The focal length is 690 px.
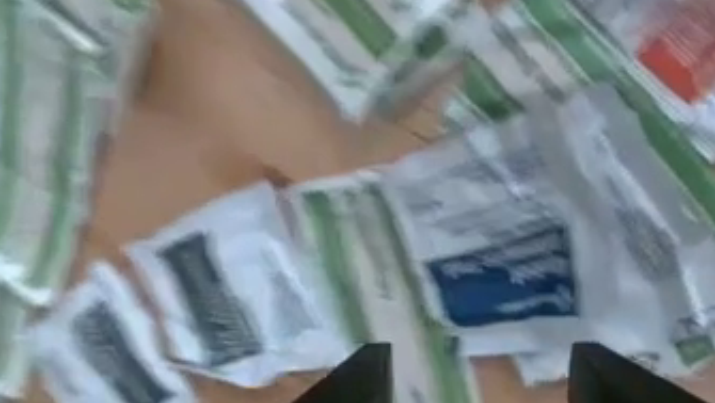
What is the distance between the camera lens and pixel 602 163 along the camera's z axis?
0.133 m

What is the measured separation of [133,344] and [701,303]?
16.2cm

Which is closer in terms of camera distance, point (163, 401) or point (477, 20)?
point (477, 20)

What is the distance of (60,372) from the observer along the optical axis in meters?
0.232

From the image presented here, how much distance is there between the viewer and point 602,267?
0.447 feet

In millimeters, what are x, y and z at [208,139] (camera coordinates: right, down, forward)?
(-38, -16, 183)

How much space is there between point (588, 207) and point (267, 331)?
0.305 feet

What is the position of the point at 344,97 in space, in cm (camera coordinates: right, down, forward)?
(-0.2, -2.3, 15.7)

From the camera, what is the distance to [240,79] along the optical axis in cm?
17.4

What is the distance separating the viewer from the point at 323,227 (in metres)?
0.170

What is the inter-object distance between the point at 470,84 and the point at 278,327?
8.4cm

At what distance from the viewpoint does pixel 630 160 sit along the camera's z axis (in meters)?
0.131

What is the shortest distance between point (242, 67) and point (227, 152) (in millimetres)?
22

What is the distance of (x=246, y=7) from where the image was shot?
169mm

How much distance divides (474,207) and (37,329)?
160mm

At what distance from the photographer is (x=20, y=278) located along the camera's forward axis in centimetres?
22.7

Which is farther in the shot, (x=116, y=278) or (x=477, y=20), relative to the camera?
(x=116, y=278)

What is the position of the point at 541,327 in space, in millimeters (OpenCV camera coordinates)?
(40, 27, 146)

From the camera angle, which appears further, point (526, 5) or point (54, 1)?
point (54, 1)

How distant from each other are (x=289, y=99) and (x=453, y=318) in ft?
0.213

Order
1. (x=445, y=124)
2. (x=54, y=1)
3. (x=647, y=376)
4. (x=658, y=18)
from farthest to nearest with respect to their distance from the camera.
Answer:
(x=54, y=1) → (x=445, y=124) → (x=658, y=18) → (x=647, y=376)

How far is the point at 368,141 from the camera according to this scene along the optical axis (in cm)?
16.0

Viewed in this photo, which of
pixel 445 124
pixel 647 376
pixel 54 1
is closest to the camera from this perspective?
pixel 647 376
